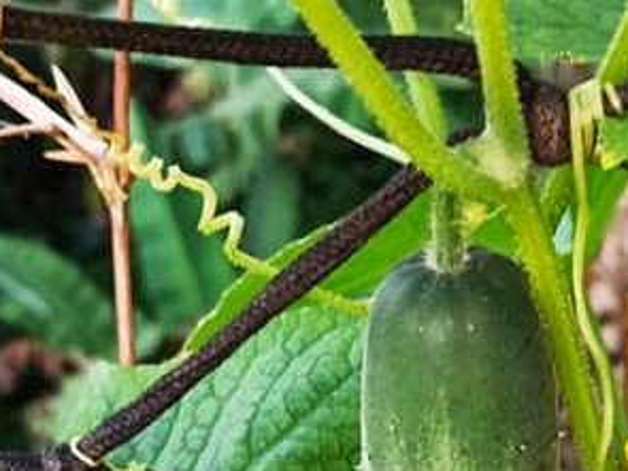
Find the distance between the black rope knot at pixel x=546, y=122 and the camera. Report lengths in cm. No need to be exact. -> Roughly 46 cm from the viewpoint.
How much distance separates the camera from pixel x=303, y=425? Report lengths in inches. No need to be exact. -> Depth: 23 in.
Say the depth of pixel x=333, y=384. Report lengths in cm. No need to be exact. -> The depth is 58 cm.
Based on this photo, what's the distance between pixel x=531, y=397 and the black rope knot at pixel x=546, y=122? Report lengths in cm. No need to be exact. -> Around 6 cm.
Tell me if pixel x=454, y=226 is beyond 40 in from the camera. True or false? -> False.
